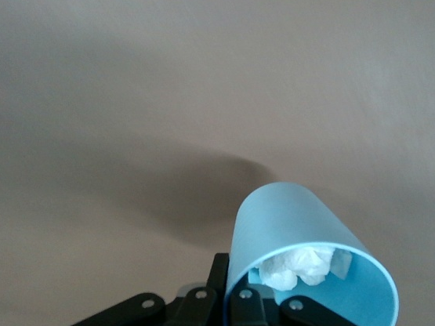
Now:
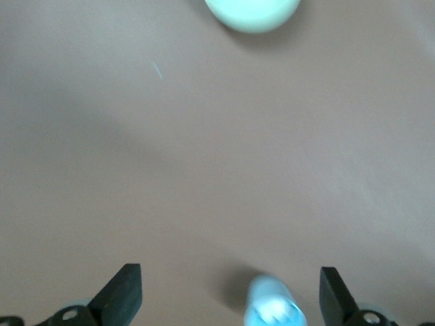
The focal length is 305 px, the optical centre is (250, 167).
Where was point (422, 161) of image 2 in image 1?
out of view
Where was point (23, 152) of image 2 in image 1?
out of view
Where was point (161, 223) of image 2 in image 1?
[92, 201]
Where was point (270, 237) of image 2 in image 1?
[302, 182]
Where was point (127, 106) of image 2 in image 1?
out of view
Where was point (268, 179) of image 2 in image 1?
[274, 68]
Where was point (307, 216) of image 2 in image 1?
[368, 127]
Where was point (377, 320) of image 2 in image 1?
on the gripper
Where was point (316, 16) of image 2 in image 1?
out of view
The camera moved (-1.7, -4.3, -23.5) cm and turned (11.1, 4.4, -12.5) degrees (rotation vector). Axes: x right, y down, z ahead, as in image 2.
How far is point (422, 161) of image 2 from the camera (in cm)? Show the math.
Match in image 1: out of view, so can't triangulate
Estimated depth ≈ 47.5 cm
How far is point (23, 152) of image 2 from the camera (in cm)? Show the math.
Match in image 1: out of view, so can't triangulate
Estimated depth ≈ 43.6 cm
